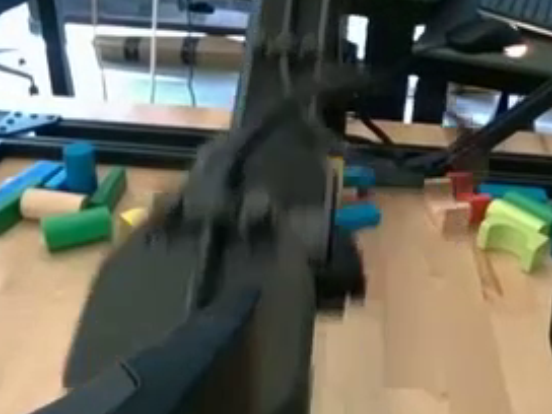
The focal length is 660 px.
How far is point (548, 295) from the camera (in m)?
0.598
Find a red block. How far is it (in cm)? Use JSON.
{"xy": [477, 199], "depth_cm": 68.1}
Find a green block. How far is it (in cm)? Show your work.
Pixel: (86, 228)
Endpoints: (45, 236), (111, 221)
Size in pixels = √((111 - 45)² + (236 - 221)²) = 68 px
Actual size ≈ 5.8 cm
Depth = focal length × actual size / size in pixels = 660 × 5.8 / 68 = 56.3 cm
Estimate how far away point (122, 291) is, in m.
0.171
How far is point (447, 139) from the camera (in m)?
0.833
